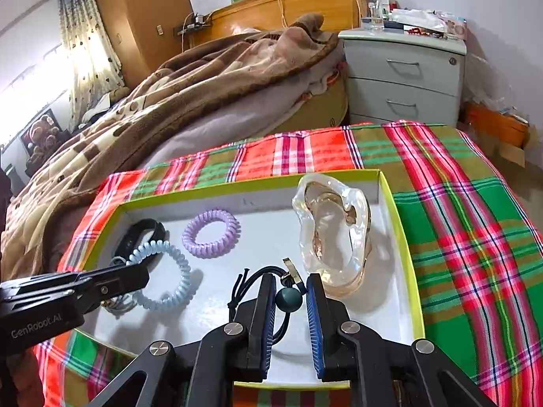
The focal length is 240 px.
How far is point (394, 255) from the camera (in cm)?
15.5
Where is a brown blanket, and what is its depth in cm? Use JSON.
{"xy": [133, 136], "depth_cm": 43.4}
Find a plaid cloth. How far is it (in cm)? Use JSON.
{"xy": [478, 323], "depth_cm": 11.4}
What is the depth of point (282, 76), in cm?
52.7
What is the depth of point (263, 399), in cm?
11.7
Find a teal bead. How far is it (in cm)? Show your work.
Pixel: (289, 300)
Opposite edges: (288, 287), (288, 312)
Span in pixels = 312 - 287 = 25 px
Real span ≈ 1.2 cm
Distance = focal length × real span / span in pixels = 240 × 1.2 / 25 = 11.5 cm
